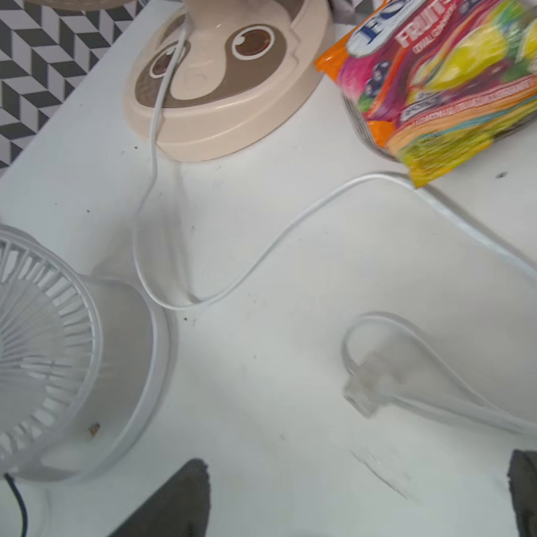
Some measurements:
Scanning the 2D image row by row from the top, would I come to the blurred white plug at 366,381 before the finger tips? Yes.
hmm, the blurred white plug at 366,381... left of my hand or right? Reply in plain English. The blurred white plug at 366,381? right.
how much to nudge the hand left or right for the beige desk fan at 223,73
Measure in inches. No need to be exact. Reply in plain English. 4 inches to the left or so.
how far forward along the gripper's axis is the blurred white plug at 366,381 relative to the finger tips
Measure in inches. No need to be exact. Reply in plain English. 4 inches.
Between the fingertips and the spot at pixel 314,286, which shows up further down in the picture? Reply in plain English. The fingertips are further down in the picture.
